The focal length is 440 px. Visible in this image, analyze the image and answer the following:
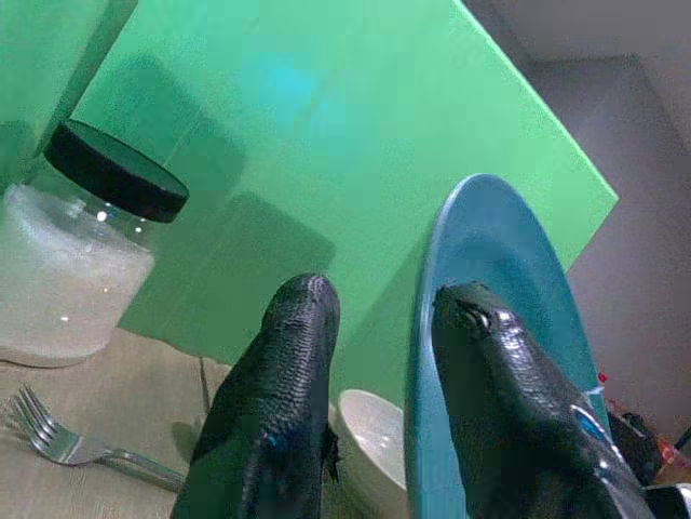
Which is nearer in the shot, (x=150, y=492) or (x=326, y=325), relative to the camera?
(x=326, y=325)

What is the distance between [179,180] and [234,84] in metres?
0.101

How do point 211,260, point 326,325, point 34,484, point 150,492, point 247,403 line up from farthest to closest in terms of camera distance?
point 211,260 > point 150,492 > point 34,484 > point 326,325 > point 247,403

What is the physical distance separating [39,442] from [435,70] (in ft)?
1.525

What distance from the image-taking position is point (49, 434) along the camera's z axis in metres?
0.275

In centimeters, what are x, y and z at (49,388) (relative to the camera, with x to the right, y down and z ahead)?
(-21.0, 9.1, 30.9)

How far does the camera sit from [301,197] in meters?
0.461

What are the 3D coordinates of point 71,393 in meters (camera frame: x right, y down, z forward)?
(-0.201, 0.097, 0.320)

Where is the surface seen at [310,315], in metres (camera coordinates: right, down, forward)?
(-0.007, 0.010, 0.079)

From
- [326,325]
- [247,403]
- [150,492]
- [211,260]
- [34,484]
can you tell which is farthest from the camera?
[211,260]

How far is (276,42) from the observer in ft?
1.321

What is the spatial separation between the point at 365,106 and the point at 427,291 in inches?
14.92

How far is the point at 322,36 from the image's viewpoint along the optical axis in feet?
1.362

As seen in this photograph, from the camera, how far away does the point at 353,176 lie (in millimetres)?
475

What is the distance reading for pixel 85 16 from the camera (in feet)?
1.046

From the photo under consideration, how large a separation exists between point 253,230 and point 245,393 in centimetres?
40.2

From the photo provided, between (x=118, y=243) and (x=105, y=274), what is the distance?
25mm

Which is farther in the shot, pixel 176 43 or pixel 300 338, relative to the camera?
pixel 176 43

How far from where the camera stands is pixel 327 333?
0.081 meters

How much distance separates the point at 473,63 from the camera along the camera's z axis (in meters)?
0.480

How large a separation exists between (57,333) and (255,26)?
300 mm

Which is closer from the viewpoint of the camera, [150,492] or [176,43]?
[150,492]

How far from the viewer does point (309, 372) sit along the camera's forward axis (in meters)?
0.067
